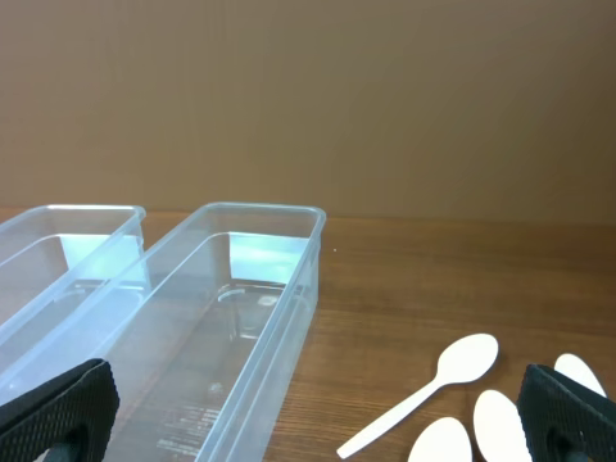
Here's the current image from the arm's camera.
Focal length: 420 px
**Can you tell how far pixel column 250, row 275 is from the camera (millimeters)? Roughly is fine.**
about 460 mm

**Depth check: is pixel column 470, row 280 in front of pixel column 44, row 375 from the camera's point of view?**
no

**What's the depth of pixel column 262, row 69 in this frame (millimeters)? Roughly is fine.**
about 551 mm

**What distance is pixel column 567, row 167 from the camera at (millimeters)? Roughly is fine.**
about 541 mm

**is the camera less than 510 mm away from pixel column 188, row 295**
yes

